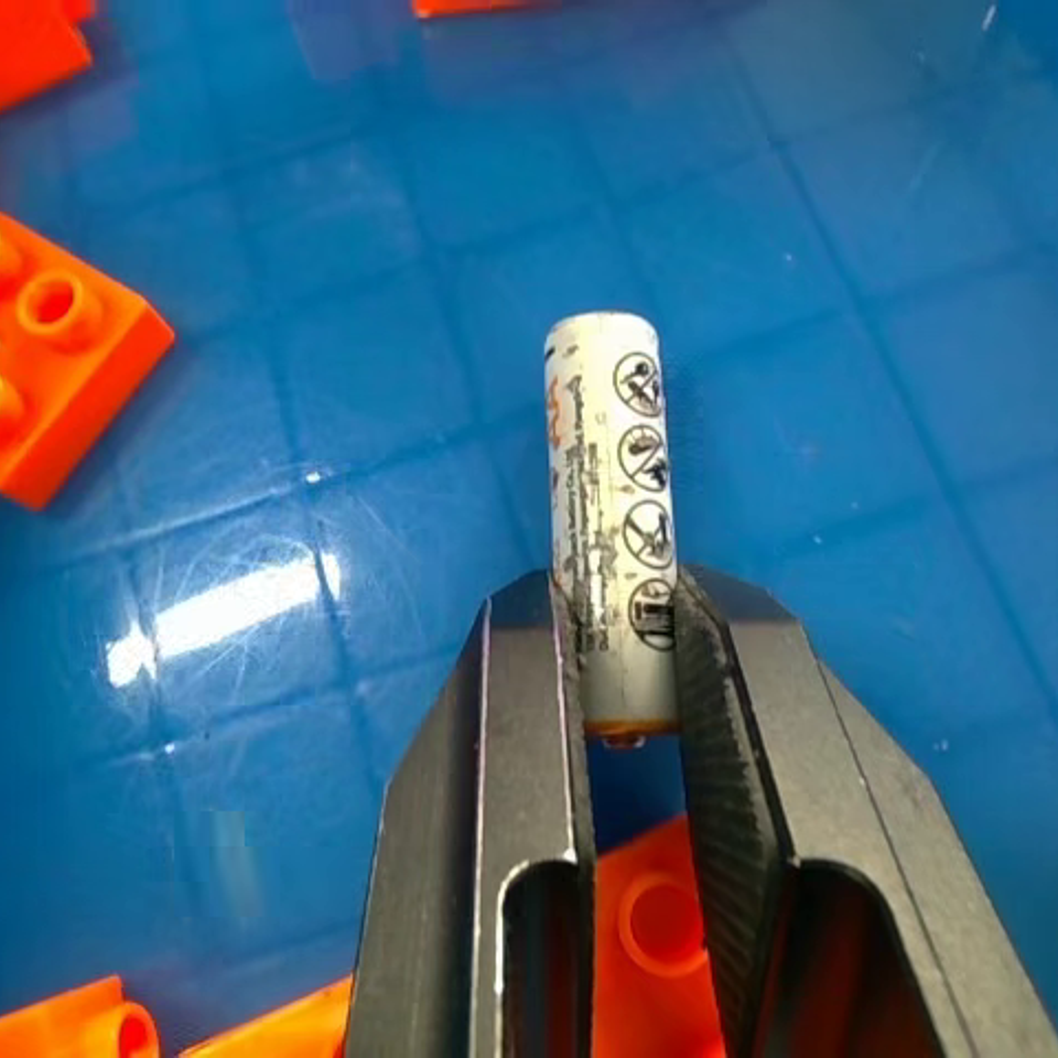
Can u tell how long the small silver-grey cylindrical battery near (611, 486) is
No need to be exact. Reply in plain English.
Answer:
It comes to about 0.05 metres.
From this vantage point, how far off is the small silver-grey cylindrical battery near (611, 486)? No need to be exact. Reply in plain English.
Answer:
It's about 0.10 metres away.
